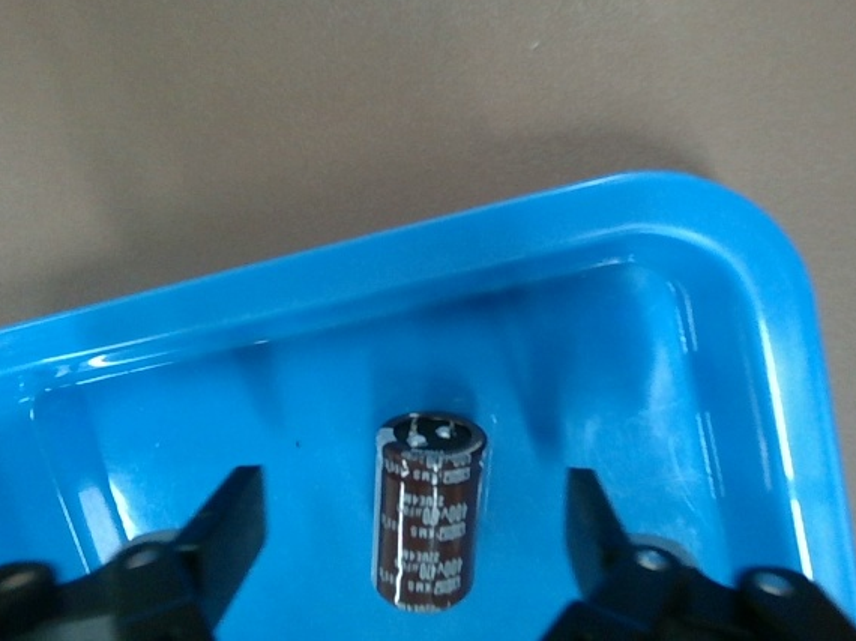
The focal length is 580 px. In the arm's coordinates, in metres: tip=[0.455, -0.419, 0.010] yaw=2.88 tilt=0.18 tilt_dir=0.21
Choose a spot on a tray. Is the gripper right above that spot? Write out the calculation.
Tray: at (620, 322)
Spot straight below the gripper: (414, 507)
Gap right in the image ≈ 0.058 m
Gap up in the image ≈ 0.052 m
Image right, in the arm's axes = (cos(yaw), sin(yaw)) = (cos(2.88), sin(2.88)) = (-0.966, 0.259)
Image up, in the arm's axes = (-sin(yaw), cos(yaw)) = (-0.259, -0.966)
Move = gap right × image right + gap up × image up = 0.058 × (-0.966, 0.259) + 0.052 × (-0.259, -0.966) = (-0.069, -0.035) m
New position = tip + move = (0.455, -0.419) + (-0.069, -0.035) = (0.386, -0.454) m
Distance to move = √((-0.069)² + (-0.035)²) = 0.077 m
Lined up (within 0.02 m)? 0.077 ≥ 0.02, so no
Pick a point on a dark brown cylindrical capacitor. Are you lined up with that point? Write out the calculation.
Dark brown cylindrical capacitor: at (431, 452)
Spot straight below the gripper: (414, 507)
Gap right in the image ≈ 0.009 m
Gap up in the image ≈ 0.022 m
Image right, in the arm's axes = (cos(yaw), sin(yaw)) = (cos(2.88), sin(2.88)) = (-0.966, 0.259)
Image up, in the arm's axes = (-sin(yaw), cos(yaw)) = (-0.259, -0.966)
Move = gap right × image right + gap up × image up = 0.009 × (-0.966, 0.259) + 0.022 × (-0.259, -0.966) = (-0.014, -0.019) m
New position = tip + move = (0.455, -0.419) + (-0.014, -0.019) = (0.441, -0.438) m
Distance to move = √((-0.014)² + (-0.019)²) = 0.024 m
Lined up (within 0.02 m)? 0.024 ≥ 0.02, so no
